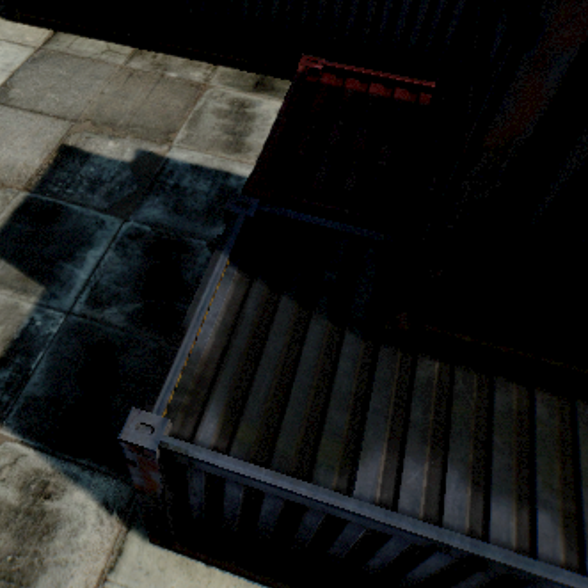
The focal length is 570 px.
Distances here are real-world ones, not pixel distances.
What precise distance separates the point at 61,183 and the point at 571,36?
337 inches

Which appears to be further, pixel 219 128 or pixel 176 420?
pixel 219 128

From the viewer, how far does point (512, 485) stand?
14.0ft

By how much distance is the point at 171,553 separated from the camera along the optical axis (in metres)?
6.29

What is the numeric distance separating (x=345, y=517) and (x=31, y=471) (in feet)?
14.3

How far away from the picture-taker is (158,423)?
13.1ft

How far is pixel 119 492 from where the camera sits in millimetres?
6565

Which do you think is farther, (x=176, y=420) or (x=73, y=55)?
(x=73, y=55)

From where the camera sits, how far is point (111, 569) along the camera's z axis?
20.0 ft

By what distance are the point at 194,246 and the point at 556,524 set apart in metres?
6.24

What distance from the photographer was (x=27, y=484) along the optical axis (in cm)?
645

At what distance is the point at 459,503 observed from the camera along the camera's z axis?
4122mm

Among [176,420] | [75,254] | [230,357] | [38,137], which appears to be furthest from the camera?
[38,137]

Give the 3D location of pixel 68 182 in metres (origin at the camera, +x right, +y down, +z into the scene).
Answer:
(-3.95, -1.96, 9.35)

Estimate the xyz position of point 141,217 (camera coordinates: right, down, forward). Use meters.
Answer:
(-2.57, -1.28, 9.09)

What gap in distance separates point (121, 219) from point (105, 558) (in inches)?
200

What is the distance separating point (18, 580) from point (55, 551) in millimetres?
443

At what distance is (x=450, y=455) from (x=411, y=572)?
1.02 metres

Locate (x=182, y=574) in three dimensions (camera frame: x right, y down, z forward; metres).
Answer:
(-1.25, 3.01, 6.19)

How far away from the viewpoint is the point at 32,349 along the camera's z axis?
293 inches

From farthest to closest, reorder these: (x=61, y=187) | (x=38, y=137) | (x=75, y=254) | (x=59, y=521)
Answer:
(x=38, y=137), (x=61, y=187), (x=75, y=254), (x=59, y=521)

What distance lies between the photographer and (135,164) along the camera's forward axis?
981cm

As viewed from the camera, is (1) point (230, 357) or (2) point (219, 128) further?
(2) point (219, 128)
